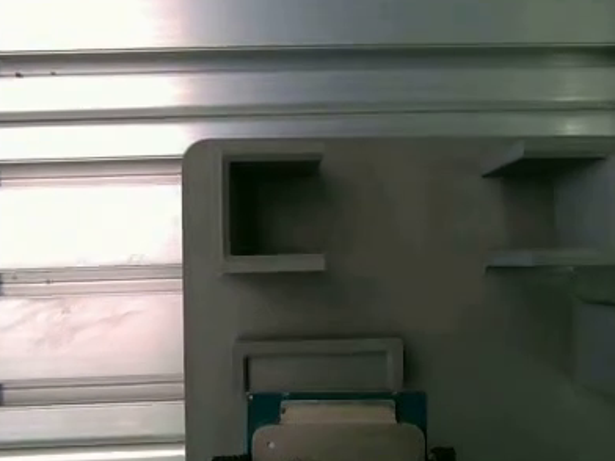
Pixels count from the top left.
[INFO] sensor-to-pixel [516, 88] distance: 9 in.
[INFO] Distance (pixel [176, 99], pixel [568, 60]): 6 in.
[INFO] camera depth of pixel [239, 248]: 8 in.
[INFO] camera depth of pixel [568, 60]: 9 in.
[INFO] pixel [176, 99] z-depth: 9 in.
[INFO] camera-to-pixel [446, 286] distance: 9 in.
